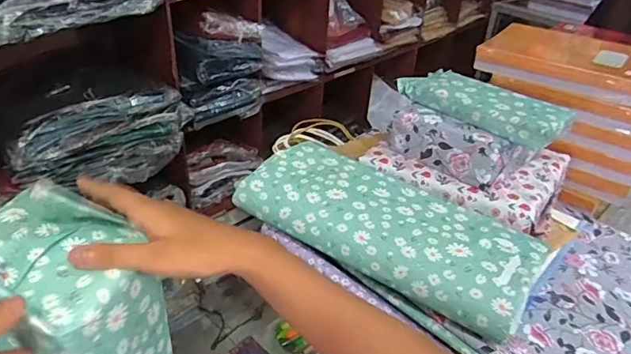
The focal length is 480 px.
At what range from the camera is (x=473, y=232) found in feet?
1.700

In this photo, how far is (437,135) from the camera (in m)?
0.593

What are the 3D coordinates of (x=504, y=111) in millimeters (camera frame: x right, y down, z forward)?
(215, -75, 562)

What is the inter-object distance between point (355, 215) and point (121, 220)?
26.0 centimetres

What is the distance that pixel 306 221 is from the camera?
0.532m

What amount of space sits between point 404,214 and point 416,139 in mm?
128

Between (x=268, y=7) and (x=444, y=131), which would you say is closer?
(x=444, y=131)

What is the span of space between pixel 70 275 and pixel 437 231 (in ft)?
1.148

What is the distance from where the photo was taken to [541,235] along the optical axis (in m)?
0.583

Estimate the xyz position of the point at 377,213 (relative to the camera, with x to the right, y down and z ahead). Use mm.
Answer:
(67, 40, 529)

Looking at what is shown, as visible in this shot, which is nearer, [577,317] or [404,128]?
[577,317]

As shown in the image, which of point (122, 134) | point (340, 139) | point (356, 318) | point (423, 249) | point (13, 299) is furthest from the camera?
point (122, 134)

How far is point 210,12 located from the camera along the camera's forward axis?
3.522 ft

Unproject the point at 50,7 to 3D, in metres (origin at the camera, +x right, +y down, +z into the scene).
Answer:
(-0.449, -0.288, 0.786)

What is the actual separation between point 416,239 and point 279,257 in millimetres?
200

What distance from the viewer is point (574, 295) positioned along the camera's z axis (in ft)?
1.818

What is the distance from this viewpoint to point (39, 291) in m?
0.299

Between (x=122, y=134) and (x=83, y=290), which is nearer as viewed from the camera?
(x=83, y=290)

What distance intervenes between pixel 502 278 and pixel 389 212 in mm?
131

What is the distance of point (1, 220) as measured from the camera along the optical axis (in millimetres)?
346

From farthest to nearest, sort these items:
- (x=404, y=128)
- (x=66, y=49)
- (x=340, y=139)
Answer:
1. (x=66, y=49)
2. (x=340, y=139)
3. (x=404, y=128)

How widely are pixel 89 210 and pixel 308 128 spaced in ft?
1.663

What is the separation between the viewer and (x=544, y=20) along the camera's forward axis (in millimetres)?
1654
